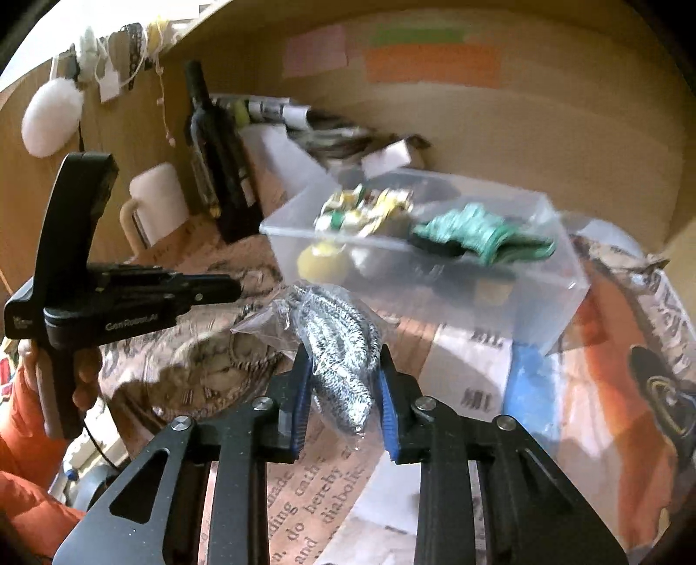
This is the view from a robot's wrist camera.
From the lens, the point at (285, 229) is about 205 mm away.
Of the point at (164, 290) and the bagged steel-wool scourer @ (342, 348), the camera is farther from the point at (164, 290).
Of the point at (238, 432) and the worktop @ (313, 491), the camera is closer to the point at (238, 432).
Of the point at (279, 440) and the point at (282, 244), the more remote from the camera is the point at (282, 244).
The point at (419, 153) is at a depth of 351 mm.
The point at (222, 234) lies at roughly 376 mm from the camera.
